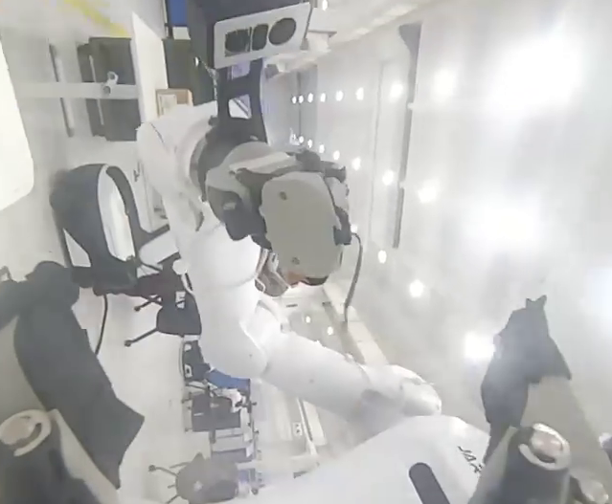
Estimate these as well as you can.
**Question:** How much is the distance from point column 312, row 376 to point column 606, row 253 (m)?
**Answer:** ~2.86 meters

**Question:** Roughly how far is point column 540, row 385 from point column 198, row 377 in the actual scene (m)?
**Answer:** ~5.14 meters

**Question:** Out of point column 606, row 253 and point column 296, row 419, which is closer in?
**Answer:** point column 606, row 253

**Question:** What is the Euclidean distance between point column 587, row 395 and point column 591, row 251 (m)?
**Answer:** ~1.05 meters

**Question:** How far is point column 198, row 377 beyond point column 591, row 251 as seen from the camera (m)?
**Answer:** ~2.02 meters

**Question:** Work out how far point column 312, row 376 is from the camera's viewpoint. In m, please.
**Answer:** ~0.54 meters

